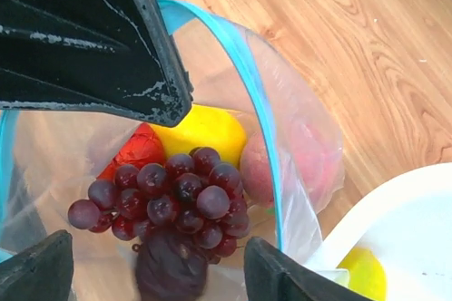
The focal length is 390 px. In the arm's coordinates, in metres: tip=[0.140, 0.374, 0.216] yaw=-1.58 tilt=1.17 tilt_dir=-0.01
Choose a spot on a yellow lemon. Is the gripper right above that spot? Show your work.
Yellow lemon: pixel (210, 128)
Going straight down, the gripper lands at: (170, 281)
Error right in the picture: about 0.034 m
Error up in the picture: about 0.115 m
Picture right, in the arm's axes = (cos(yaw), sin(yaw)) = (cos(-1.58), sin(-1.58)) = (-0.009, -1.000)
Picture up, in the arm's axes = (-sin(yaw), cos(yaw)) = (1.000, -0.009)
Move = error right * picture right + error up * picture up = 0.034 * (-0.009, -1.000) + 0.115 * (1.000, -0.009) = (0.115, -0.035) m
Target = tip + move = (0.140, 0.374) + (0.115, -0.035) = (0.255, 0.339) m
Distance to move = sqrt(0.115^2 + (-0.035)^2) = 0.120 m
Lined up (within 0.02 m)? 0.120 >= 0.02, so no
